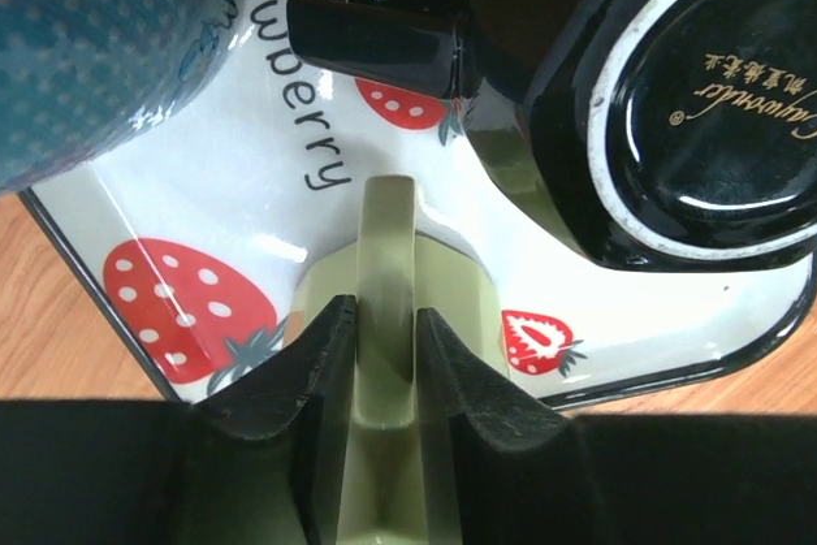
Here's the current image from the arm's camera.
### whats the distance gripper tips -> the black mug seen at (678, 63)
0.095 m.

### fingertips—the blue mug seen at (30, 34) distance?
0.097 m.

